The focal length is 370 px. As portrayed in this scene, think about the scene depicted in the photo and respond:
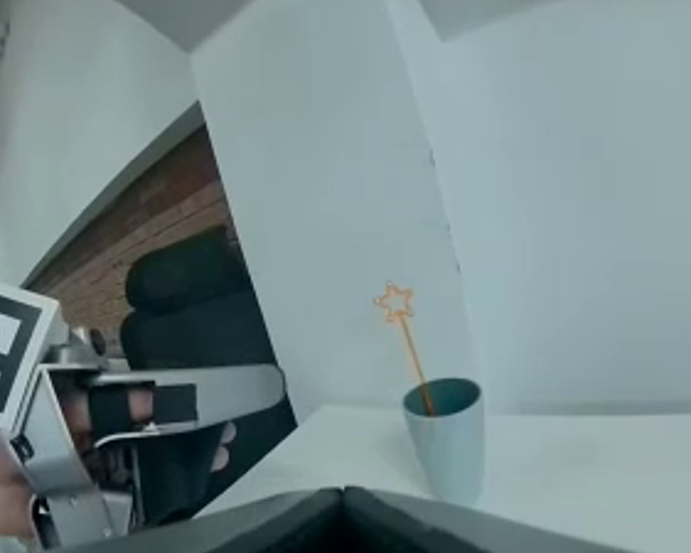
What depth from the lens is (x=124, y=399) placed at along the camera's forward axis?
0.164 metres

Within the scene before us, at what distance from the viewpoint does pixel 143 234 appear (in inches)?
49.40

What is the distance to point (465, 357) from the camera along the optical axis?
47.8 centimetres

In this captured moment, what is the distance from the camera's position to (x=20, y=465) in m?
0.120

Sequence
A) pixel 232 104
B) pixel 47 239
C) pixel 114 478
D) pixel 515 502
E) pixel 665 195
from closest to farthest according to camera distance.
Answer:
pixel 114 478 < pixel 515 502 < pixel 665 195 < pixel 232 104 < pixel 47 239

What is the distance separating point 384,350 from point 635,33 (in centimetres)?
60.0

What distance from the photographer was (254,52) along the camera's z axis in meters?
0.549

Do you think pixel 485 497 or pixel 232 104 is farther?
pixel 232 104

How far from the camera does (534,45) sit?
1.596ft

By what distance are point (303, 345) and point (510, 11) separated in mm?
649

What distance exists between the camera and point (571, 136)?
49.4 centimetres

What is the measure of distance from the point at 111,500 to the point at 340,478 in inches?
13.15

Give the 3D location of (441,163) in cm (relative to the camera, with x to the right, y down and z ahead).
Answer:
(12.0, -14.4, 45.5)

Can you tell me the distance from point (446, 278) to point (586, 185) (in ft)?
0.898

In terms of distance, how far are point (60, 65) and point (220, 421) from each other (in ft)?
5.419

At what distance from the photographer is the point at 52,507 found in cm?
12.8

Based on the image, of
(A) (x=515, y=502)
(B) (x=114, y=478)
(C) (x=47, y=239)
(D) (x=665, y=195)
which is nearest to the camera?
(B) (x=114, y=478)

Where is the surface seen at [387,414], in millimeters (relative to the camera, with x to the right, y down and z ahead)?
(66, 216, 556)

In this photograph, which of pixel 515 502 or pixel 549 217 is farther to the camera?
pixel 549 217

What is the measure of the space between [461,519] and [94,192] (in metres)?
1.423

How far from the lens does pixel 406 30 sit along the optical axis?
17.58 inches

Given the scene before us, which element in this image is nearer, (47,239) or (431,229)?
(431,229)

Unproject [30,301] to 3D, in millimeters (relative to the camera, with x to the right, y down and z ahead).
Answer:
(-146, 9, 142)
